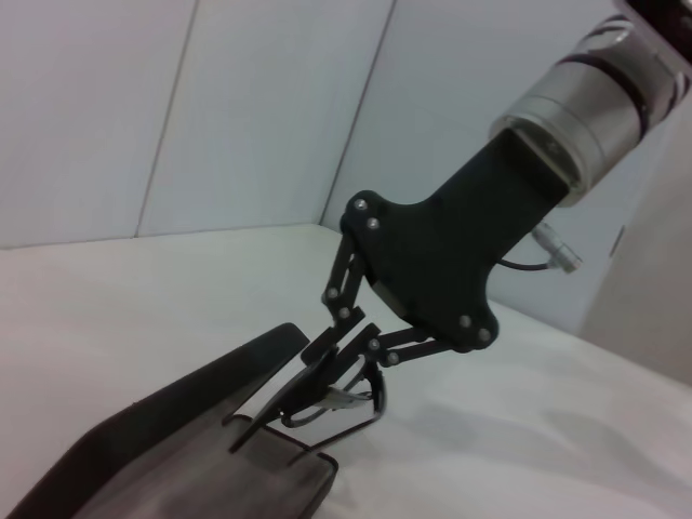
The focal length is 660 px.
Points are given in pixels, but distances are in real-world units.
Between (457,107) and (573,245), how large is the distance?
9.36 inches

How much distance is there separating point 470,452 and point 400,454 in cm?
6.2

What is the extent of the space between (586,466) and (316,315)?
253 millimetres

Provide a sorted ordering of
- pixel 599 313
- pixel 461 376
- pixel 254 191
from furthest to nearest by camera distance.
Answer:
pixel 599 313 → pixel 254 191 → pixel 461 376

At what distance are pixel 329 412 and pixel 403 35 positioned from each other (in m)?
0.635

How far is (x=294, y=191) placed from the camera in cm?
87.4

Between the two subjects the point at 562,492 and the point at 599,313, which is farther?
the point at 599,313

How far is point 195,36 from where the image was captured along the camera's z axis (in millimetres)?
588

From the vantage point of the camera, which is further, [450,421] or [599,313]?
[599,313]

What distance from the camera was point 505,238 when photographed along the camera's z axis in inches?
13.30

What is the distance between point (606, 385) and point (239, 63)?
50.3 cm

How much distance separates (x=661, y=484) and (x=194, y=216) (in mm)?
491

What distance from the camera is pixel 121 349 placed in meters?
0.423

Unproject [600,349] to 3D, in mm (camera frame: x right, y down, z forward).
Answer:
(327, 109, 831)

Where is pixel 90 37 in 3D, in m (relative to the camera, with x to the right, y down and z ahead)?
(-0.183, -0.167, 0.491)

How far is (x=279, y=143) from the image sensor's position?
78.9 centimetres

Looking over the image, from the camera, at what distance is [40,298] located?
1.478 feet

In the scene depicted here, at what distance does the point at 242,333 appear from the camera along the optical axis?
1.671 feet

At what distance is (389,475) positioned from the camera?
0.390m

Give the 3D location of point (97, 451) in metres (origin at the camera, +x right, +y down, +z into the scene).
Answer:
(-0.076, 0.060, 0.210)

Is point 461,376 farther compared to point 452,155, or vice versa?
point 452,155

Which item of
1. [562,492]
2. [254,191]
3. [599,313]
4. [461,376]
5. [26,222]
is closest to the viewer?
[562,492]

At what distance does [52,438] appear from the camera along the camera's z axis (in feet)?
1.052
